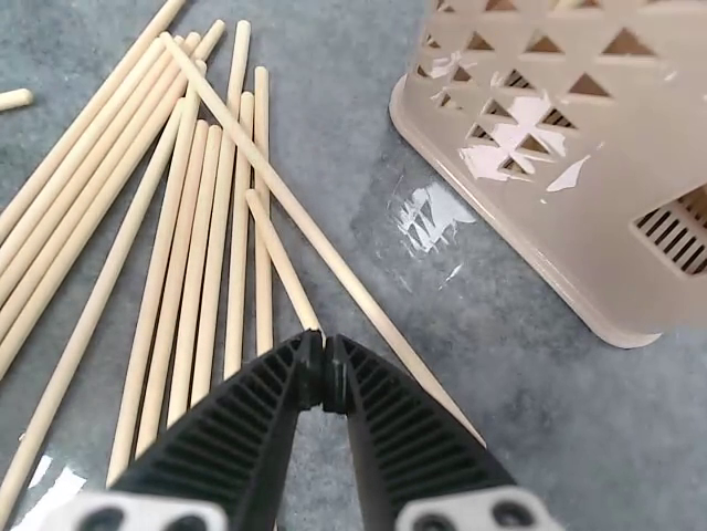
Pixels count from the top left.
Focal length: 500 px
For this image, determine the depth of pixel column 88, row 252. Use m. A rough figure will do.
0.18 meters
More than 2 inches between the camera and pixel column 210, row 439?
yes
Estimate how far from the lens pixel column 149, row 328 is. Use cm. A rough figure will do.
18 centimeters
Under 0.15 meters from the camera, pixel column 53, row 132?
no
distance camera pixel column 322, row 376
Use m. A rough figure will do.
0.12 meters
